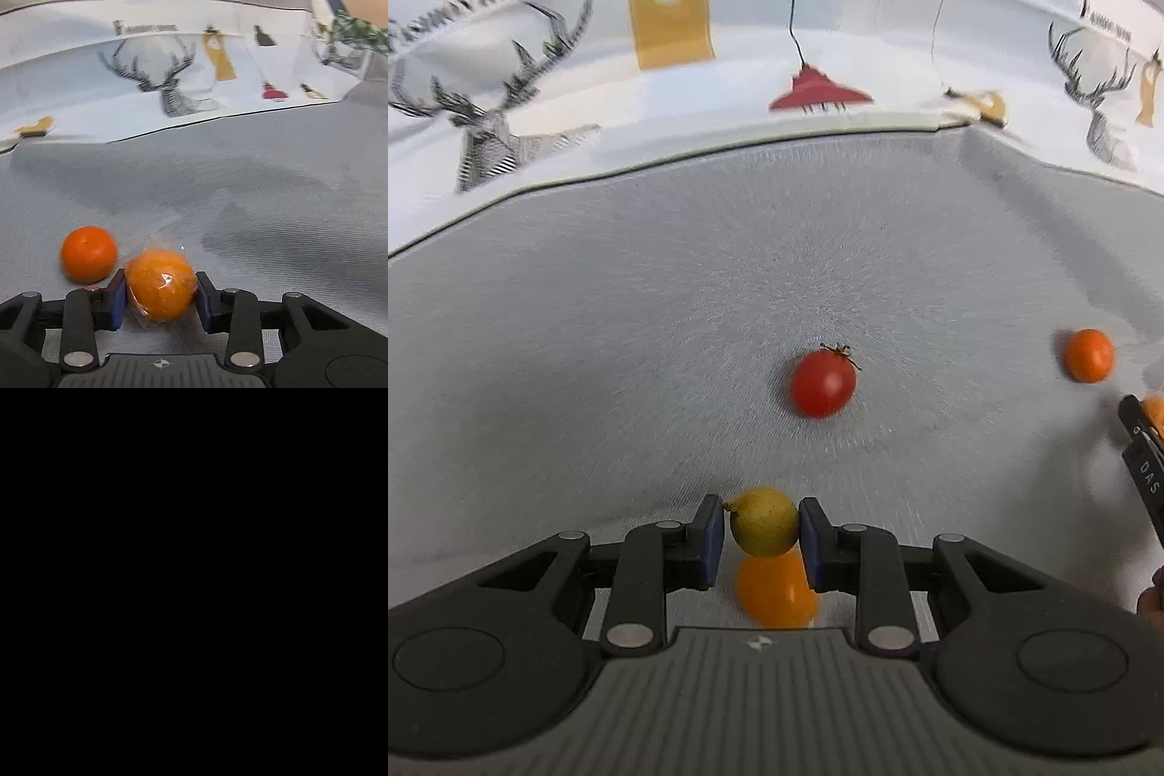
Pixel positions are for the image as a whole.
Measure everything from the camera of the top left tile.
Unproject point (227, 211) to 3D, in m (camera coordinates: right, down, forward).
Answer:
(0.024, 0.012, 0.201)

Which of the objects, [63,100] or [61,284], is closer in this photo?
[61,284]

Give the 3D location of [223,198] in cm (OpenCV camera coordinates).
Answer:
(2.2, 0.3, 20.9)

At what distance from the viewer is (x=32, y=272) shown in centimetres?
15.9

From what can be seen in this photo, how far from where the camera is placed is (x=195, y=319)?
13.9 cm

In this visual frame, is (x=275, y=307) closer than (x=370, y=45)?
Yes

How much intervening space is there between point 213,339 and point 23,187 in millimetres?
215

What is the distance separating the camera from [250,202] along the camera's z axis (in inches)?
7.88

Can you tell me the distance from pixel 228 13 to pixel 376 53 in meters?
0.434

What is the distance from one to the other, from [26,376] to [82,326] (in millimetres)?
26

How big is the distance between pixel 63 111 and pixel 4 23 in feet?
0.568

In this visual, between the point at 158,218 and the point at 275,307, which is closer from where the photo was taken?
the point at 275,307

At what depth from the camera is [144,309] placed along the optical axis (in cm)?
11.1

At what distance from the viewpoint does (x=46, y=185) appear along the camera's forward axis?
0.237 meters

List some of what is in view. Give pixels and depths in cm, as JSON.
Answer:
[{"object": "bare orange", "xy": [88, 254], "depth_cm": 15.6}]

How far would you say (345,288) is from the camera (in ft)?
0.496

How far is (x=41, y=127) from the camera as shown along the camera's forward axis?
291mm

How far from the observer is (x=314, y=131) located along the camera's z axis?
407mm
